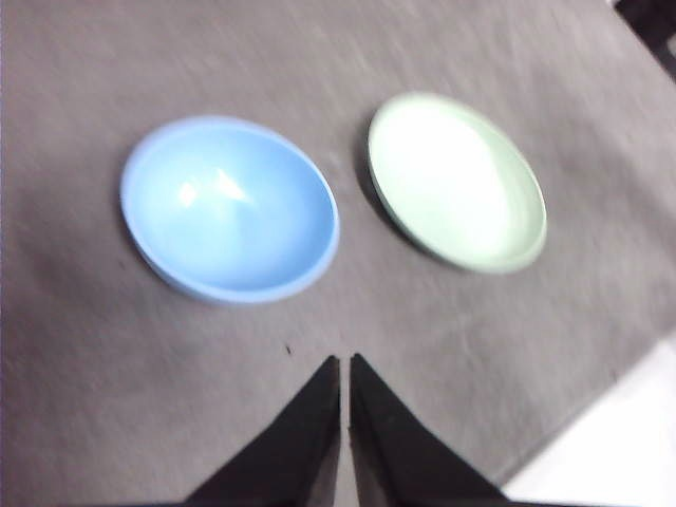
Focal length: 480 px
Would lining up on the blue bowl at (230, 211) mean heading right? Yes or no?
No.
Looking at the image, how far left or right of the fingertips is the green plate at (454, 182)?
Right: 11.0 centimeters.
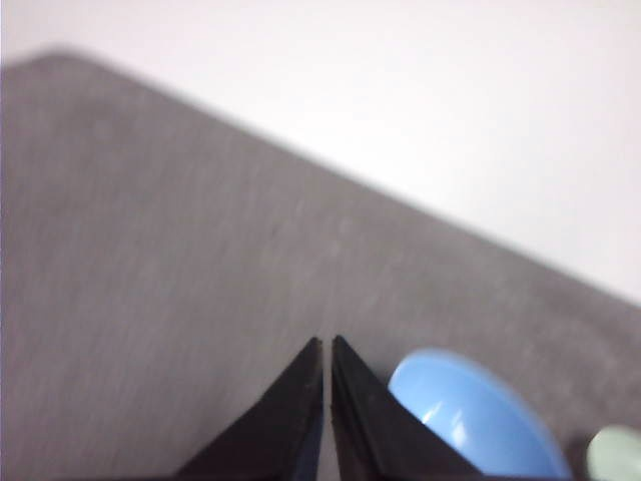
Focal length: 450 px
Would lining up on the blue bowl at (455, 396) mean heading right? Yes or no?
Yes.
